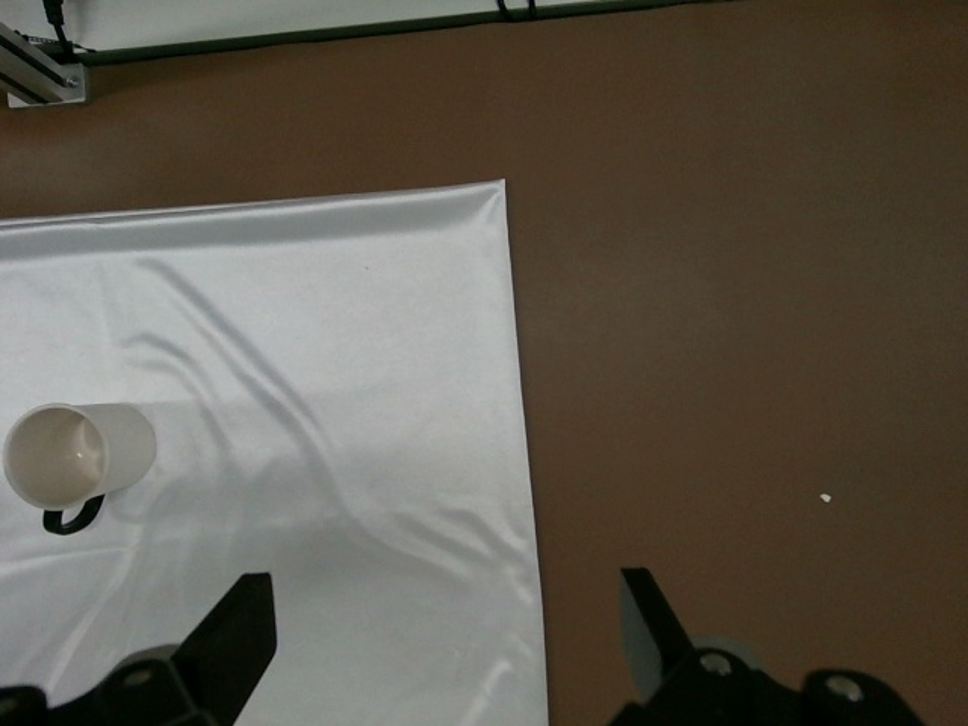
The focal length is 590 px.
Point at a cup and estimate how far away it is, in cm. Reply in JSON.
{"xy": [68, 454], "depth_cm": 58.7}
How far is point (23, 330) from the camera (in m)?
0.60
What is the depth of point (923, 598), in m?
0.59
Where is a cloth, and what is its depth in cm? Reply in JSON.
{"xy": [313, 351], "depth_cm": 60.2}
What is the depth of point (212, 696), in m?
0.11
